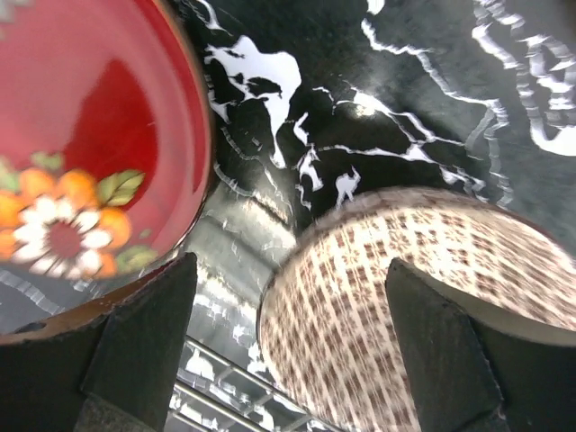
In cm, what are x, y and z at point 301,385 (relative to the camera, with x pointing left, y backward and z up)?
(-0.4, -15.1, -7.2)

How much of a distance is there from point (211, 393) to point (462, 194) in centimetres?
20.9

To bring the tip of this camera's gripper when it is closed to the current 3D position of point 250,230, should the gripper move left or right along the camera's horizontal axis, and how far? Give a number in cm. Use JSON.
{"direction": "left", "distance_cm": 1.9}

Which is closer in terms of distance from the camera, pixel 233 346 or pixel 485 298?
pixel 485 298

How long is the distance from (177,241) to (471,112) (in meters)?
0.142

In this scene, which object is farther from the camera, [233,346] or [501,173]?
[233,346]

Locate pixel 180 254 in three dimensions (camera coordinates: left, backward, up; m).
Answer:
(0.061, -0.194, -0.019)

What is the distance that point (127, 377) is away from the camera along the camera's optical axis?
90 millimetres

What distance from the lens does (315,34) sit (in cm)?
13.9

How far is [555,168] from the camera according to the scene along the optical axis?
0.157m

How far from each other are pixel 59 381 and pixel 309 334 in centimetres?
11.5

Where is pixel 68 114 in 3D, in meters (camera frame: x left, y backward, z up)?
(0.098, -0.153, 0.046)

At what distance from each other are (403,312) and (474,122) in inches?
3.47

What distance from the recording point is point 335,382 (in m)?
0.162

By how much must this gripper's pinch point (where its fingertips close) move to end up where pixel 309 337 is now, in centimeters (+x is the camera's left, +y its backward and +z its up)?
(-1.0, -1.5, -3.5)

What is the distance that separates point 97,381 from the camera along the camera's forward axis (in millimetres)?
76

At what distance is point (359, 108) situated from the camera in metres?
0.151

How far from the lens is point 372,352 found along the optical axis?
6.94 inches

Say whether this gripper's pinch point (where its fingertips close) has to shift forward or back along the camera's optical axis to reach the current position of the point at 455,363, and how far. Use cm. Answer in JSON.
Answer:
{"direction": "back", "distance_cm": 6.4}

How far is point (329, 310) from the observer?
17.6 cm

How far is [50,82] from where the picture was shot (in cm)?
14.7

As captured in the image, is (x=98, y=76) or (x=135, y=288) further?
(x=98, y=76)

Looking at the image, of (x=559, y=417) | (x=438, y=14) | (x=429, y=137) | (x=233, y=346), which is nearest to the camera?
(x=559, y=417)

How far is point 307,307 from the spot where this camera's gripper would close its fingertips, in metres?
0.030

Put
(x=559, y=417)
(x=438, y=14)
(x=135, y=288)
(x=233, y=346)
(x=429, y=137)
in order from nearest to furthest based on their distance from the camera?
(x=559, y=417) < (x=135, y=288) < (x=438, y=14) < (x=429, y=137) < (x=233, y=346)

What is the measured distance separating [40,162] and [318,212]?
0.134 meters

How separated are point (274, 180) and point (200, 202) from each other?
0.036m
